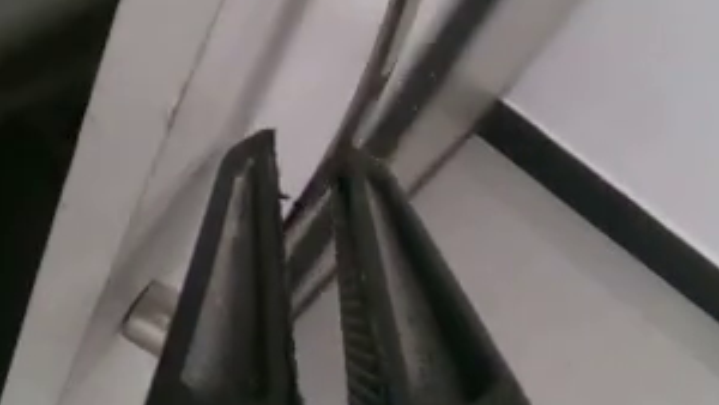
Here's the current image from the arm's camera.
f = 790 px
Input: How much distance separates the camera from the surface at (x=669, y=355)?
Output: 106.1 cm
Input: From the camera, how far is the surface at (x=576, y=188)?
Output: 115.6 cm
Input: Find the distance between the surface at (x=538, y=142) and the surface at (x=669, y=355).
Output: 32.2 cm
